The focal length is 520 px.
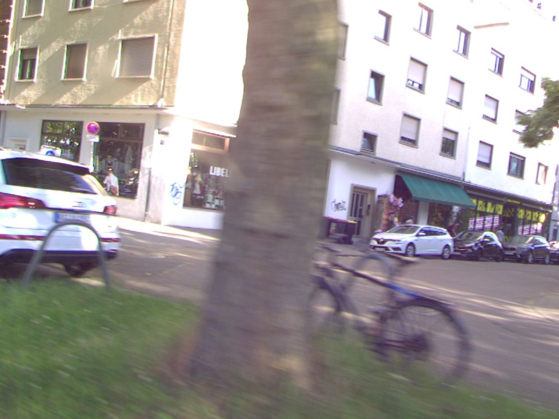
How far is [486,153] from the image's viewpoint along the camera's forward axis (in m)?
32.2

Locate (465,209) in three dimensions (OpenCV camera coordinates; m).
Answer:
(11.41, -0.01, 30.93)

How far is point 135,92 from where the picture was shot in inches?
805

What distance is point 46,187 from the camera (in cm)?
649

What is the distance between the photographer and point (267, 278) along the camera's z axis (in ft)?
9.79

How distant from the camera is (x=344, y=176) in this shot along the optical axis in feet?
80.3

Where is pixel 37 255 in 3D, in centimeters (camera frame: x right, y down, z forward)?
(-246, 46, 556)

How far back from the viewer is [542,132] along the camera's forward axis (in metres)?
17.9

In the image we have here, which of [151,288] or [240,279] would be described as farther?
[151,288]

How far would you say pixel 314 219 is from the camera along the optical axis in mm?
3159

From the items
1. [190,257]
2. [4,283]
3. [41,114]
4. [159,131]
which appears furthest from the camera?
[41,114]

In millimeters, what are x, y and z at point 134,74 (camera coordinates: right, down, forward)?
(-5577, -5034, 20818)

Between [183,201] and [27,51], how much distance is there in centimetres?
1205

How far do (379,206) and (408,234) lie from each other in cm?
429

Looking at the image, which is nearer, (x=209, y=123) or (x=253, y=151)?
(x=253, y=151)

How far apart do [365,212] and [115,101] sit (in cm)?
1250

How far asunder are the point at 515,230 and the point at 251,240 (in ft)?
119

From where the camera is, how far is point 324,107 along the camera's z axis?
3103 millimetres

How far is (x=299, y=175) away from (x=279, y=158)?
18cm

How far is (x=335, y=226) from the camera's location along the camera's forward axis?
2288cm

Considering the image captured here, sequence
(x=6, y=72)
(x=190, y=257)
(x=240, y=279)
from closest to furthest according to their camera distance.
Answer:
1. (x=240, y=279)
2. (x=190, y=257)
3. (x=6, y=72)

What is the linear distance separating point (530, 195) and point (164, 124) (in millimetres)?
27988

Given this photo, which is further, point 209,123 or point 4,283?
point 209,123
